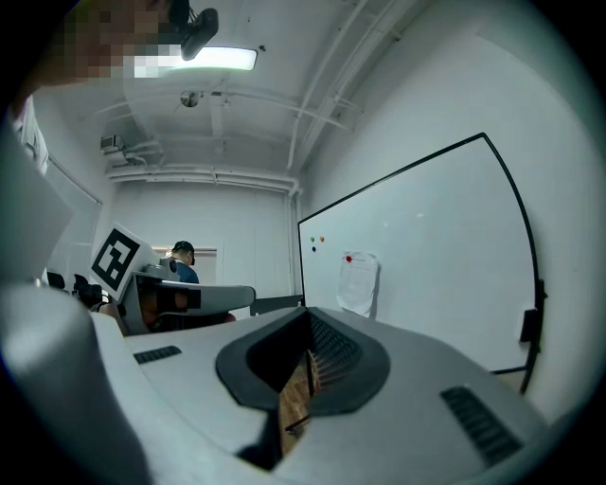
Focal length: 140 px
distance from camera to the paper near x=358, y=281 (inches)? ~25.9 in.
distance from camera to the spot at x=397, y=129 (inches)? ~37.9 in.
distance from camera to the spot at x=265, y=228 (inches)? ~92.6 in.
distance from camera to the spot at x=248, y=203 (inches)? ~93.1 in.
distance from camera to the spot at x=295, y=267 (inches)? ~92.2 in.
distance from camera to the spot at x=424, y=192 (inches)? ~18.2 in.
